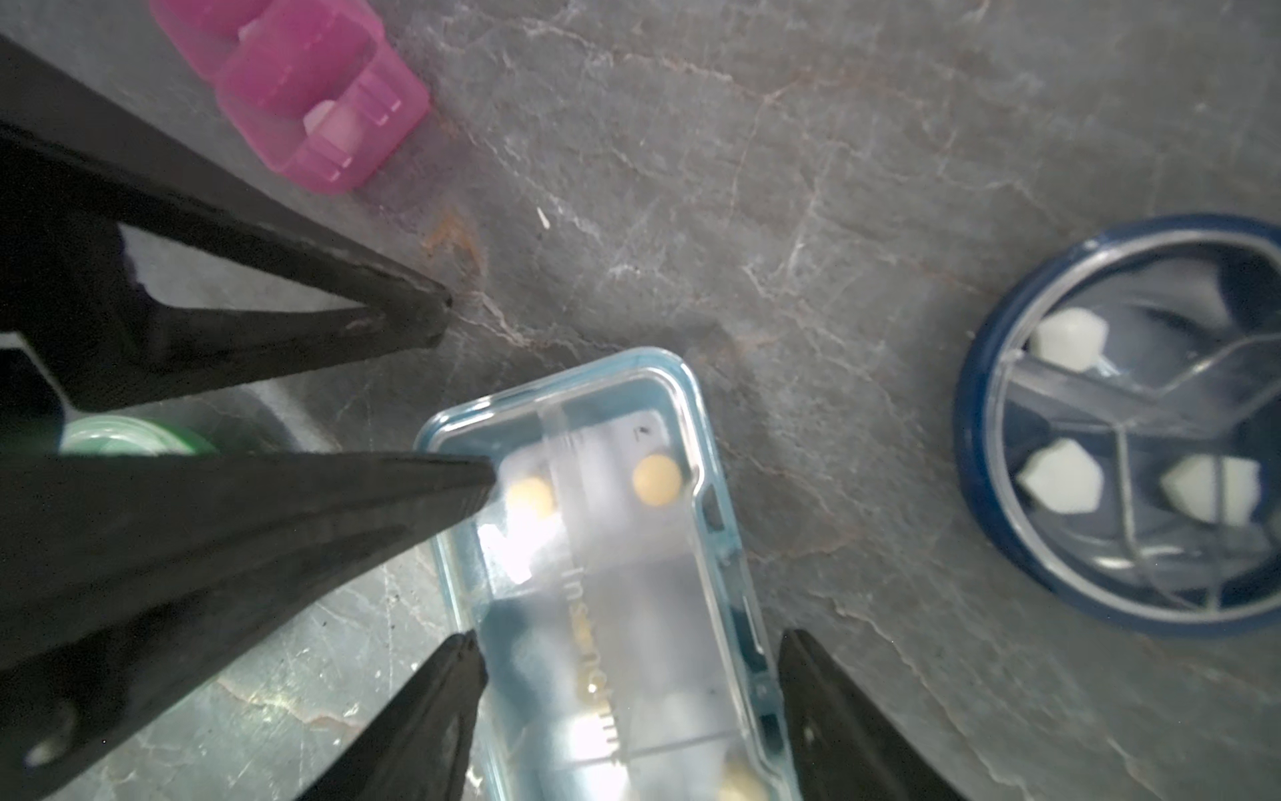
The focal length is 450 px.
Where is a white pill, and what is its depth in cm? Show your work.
Location: (1061, 476)
Edges: (1041, 505), (1090, 456)
Size in pixels = √((1090 − 1041)² + (505 − 456)²) = 69 px
True size ≈ 1.4 cm
Depth = focal length × true size ÷ size in pixels = 450 × 1.4 ÷ 69 = 9.1 cm
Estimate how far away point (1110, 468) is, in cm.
9.5
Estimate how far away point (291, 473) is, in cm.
6.1
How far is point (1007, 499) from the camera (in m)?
0.087
